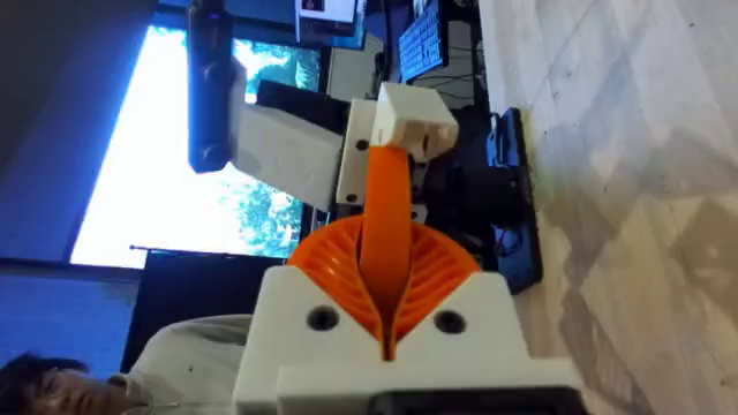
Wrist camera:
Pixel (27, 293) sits 1.4 m from the camera.
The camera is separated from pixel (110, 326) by 1.4 m.
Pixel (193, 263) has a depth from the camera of 1.4 m.
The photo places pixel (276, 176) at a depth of 0.3 m.
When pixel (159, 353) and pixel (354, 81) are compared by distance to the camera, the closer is pixel (159, 353).
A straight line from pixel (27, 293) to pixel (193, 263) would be 0.6 m long.
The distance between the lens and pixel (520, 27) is 0.5 m.
